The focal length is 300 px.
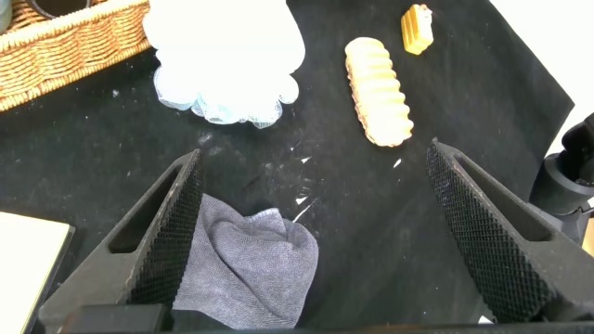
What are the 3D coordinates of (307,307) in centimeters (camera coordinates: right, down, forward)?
(1.5, 12.9, 27.3)

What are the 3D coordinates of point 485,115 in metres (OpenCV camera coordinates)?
(0.320, -0.083, 0.488)

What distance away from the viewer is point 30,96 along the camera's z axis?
0.241 meters

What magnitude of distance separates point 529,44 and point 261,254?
2.470 ft

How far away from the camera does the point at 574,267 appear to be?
0.229ft

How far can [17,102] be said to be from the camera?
23.7 cm

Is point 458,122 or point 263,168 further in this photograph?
point 458,122

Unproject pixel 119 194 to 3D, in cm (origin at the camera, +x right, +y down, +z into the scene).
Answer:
(-14.2, 2.3, 24.5)

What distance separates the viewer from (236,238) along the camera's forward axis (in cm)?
22.4

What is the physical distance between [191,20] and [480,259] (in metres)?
0.247

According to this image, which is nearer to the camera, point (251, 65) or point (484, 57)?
point (251, 65)

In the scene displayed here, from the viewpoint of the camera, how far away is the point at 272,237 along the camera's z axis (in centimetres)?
24.6

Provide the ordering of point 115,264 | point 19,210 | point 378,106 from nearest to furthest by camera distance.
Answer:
point 115,264 < point 19,210 < point 378,106

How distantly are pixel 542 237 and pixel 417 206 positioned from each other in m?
0.304

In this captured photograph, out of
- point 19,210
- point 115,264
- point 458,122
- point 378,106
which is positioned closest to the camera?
point 115,264

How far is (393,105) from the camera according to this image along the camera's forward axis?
0.358 m

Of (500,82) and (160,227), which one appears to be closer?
(160,227)

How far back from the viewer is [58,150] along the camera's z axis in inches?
9.42

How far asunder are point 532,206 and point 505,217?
53.0 cm

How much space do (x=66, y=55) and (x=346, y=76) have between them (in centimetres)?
29.9

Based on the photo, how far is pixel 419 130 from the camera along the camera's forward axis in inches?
16.29

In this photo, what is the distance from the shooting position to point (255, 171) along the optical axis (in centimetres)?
30.0

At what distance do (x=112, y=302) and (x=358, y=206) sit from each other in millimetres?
294
